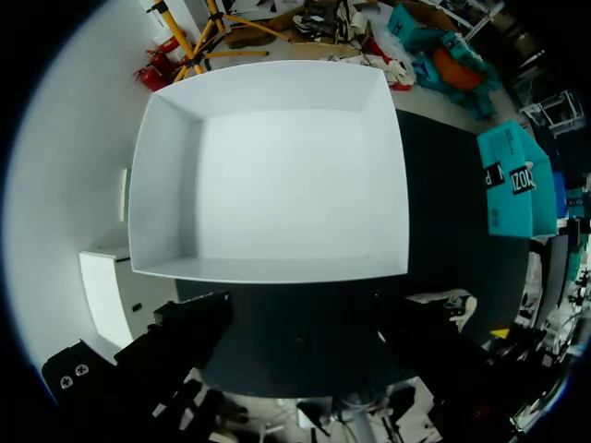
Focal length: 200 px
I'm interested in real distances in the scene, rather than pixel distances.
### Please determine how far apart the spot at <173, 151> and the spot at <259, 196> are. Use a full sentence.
The distance from the spot at <173, 151> to the spot at <259, 196> is 20.3 cm.

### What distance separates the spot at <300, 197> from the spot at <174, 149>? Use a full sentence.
The estimated distance from the spot at <174, 149> to the spot at <300, 197> is 27.2 cm.

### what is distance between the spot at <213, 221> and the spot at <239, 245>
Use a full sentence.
A string stretched from the spot at <213, 221> to the spot at <239, 245> would measure 6.9 cm.

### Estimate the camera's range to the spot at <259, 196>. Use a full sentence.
The depth of the spot at <259, 196> is 34.0 cm.

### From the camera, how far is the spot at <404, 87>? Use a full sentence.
From where the picture was taken, the spot at <404, 87> is about 103.5 cm away.

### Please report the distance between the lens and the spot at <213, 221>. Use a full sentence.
The camera is separated from the spot at <213, 221> by 33.9 cm.

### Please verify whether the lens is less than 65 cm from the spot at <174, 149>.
Yep

